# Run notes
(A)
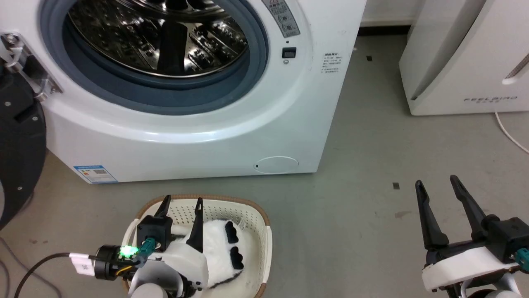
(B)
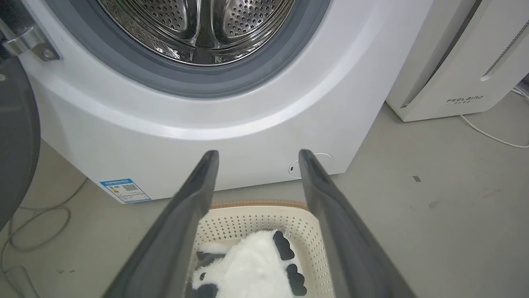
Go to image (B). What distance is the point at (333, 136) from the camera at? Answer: 0.430 m.
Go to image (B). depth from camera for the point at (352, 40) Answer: 0.294 m.
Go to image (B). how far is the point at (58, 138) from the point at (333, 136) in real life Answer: 0.510 m.
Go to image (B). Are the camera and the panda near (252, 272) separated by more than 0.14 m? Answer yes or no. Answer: Yes.
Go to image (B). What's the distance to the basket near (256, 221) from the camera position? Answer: 0.418 m.
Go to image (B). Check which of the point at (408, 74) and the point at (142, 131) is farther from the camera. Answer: The point at (408, 74).
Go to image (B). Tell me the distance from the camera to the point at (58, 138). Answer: 0.330 m.
